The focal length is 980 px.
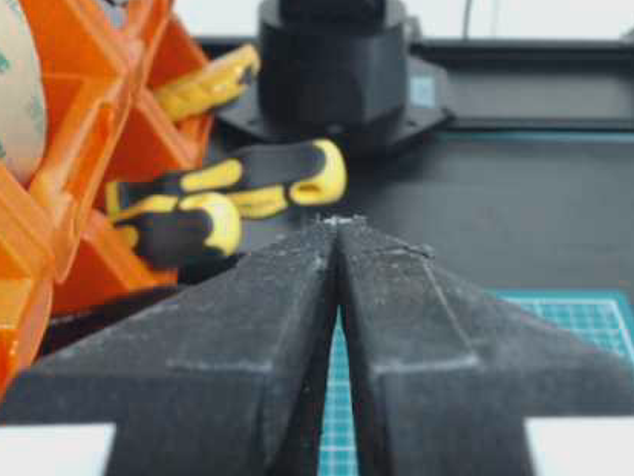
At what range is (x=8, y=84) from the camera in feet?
0.743

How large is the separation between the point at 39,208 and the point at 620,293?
0.463 metres

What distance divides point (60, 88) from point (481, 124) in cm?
52.0

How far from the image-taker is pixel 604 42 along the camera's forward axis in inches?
35.65

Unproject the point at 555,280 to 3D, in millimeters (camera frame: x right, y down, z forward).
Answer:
(152, 27, 617)

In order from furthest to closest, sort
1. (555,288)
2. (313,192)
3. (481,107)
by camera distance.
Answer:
1. (481,107)
2. (555,288)
3. (313,192)

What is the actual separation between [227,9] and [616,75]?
1.170 m

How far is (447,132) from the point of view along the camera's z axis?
77.8 cm

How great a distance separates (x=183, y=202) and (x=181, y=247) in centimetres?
1.7

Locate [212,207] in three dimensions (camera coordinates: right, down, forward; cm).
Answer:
(-3.9, -1.1, 36.3)

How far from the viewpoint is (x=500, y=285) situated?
614 millimetres

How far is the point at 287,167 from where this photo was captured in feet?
1.263

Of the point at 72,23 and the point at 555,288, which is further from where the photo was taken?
the point at 555,288

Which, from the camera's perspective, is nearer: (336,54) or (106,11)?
(106,11)

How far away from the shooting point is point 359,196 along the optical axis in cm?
69.9

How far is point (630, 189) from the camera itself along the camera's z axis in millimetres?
711

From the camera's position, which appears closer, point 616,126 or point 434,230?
point 434,230

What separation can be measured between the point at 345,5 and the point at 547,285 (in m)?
0.264

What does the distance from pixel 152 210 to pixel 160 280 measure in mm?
28

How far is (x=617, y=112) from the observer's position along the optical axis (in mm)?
819

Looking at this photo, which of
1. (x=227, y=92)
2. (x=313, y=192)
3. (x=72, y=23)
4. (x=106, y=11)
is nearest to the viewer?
(x=72, y=23)

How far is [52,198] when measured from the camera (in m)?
0.239

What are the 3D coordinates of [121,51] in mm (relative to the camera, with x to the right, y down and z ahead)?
(-61, -59, 306)
